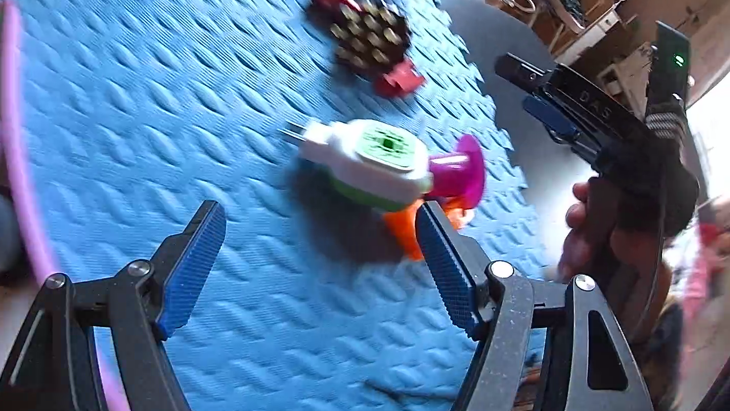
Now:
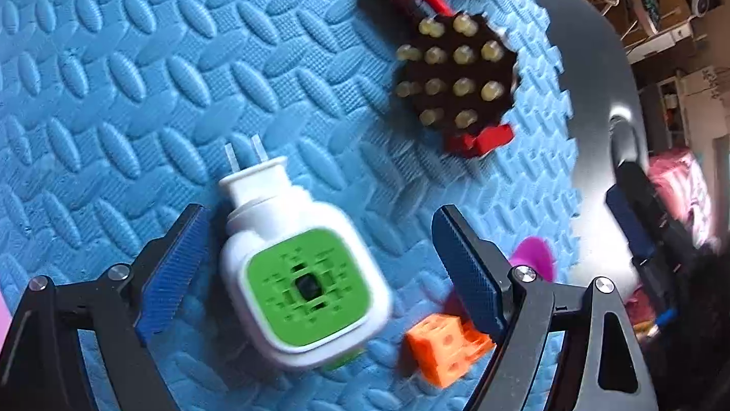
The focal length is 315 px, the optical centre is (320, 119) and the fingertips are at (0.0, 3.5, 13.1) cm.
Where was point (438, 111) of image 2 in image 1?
[363, 59]
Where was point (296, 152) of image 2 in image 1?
[280, 94]
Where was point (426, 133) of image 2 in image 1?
[360, 82]
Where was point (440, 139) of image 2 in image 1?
[371, 86]
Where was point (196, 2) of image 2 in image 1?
[203, 14]
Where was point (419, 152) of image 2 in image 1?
[359, 95]
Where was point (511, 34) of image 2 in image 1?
[417, 28]
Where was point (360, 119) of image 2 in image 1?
[316, 76]
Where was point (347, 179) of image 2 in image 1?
[313, 108]
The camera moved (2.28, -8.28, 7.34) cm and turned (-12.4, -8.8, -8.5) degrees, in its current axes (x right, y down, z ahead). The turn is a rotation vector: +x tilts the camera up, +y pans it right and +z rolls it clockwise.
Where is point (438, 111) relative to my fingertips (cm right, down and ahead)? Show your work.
In image 1: (363, 59)
Lens distortion: small
Corrected for the turn = (363, 59) rotated by (12.4, 8.8, 8.5) degrees = (433, -8)
Parallax in y = -8 − 111 = -119 px
Pixels from centre = -8 − 119 = -127 px
Depth = (focal length × move down − pixels from centre × move ahead) / parallax = (315 × (-8.28) − (-127) × 7.34) / (-119) = (-2608.2 − (-932.18)) / (-119) = -1676.02 / (-119) = 14.1 cm
Right of the camera ≈ 5.6 cm
Down from the camera ≈ -0.4 cm
Offset = (right, down, depth) − fingertips = (5.6, -0.4, 14.1) − (0.0, 3.5, 13.1) = (5.6, -3.9, 1.0) cm
Between the fingers? no
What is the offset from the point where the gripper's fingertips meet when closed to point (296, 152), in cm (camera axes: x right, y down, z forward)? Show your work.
In image 1: (280, 94)
Lens distortion: small
Corrected for the turn = (280, 94) rotated by (12.4, 8.8, 8.5) degrees = (337, 21)
Parallax in y = 21 − 152 = -131 px
Pixels from centre = 21 − 119 = -98 px
Depth = (focal length × move down − pixels from centre × move ahead) / parallax = (315 × (-8.28) − (-98) × 7.34) / (-131) = (-2608.2 − (-719.32)) / (-131) = -1888.88 / (-131) = 14.4 cm
Right of the camera = (x − centre x) × depth / focal length = (296 − 320) × 14.4 / 315 = -1.1 cm
Down from the camera = (y − centre y) × depth / focal length = (152 − 119) × 14.4 / 315 = 1.5 cm
Offset = (right, down, depth) − fingertips = (-1.1, 1.5, 14.4) − (0.0, 3.5, 13.1) = (-1.1, -2.0, 1.3) cm
Between the fingers? no
